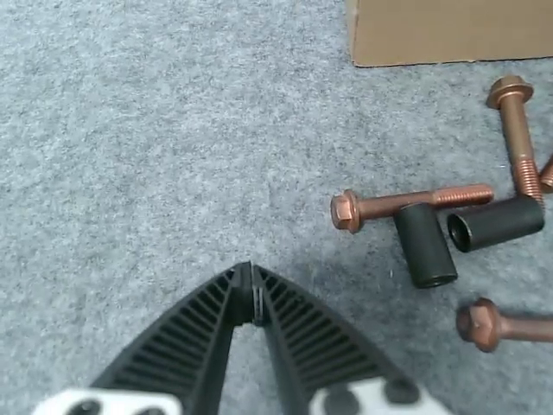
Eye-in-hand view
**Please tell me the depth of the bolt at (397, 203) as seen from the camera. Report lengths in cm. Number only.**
18.0

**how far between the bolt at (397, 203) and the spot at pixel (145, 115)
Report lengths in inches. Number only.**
6.0

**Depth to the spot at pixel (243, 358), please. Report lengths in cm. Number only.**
16.5

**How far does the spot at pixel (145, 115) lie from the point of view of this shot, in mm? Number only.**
233

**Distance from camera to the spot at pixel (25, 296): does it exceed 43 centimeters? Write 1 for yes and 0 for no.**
0

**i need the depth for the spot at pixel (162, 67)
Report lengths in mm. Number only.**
250

